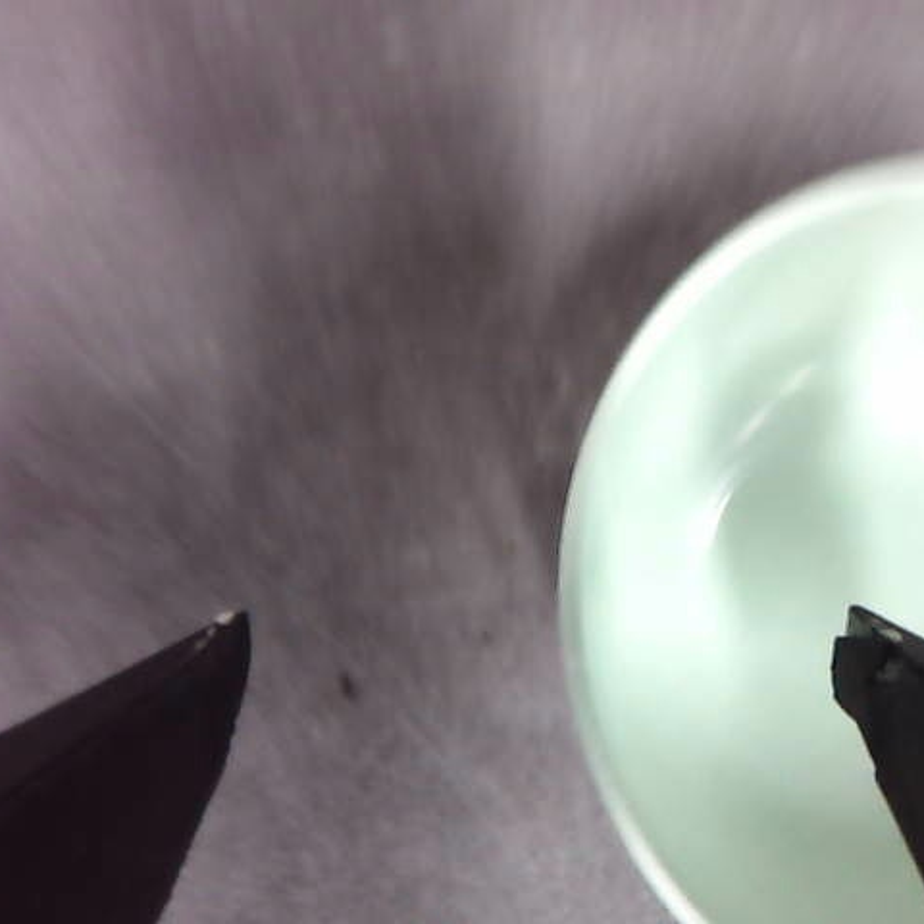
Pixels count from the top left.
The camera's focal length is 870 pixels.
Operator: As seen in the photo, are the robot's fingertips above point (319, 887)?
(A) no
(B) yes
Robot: (B) yes
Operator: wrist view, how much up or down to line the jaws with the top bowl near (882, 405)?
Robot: up by 0.017m
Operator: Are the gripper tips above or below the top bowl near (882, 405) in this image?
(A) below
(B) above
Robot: (A) below
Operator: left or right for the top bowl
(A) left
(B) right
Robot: (B) right
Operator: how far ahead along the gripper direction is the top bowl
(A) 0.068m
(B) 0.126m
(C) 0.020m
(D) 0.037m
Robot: (A) 0.068m
